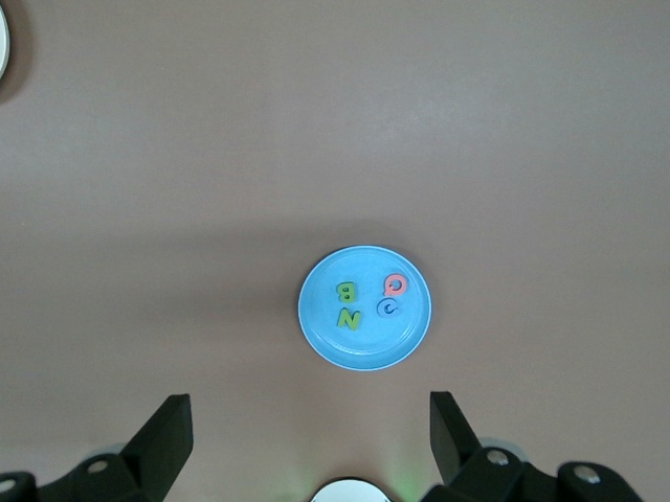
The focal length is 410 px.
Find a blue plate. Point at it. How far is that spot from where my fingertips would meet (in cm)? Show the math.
Where the fingertips would meet: pixel (310, 400), depth ≈ 16.4 cm
Blue plate: pixel (363, 303), depth ≈ 62.5 cm
Forward = object depth - fingertip depth = 62.5 - 16.4 = 46.1 cm
Right of the fingertips ≈ 5.2 cm
Down from the fingertips ≈ 1.9 cm
Straight-line distance = √(forward² + right² + down²) = √(46.1² + 5.2² + 1.9²) = 46.4 cm
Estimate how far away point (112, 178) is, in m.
0.595
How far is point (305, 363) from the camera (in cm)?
65.1
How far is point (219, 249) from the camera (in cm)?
61.4
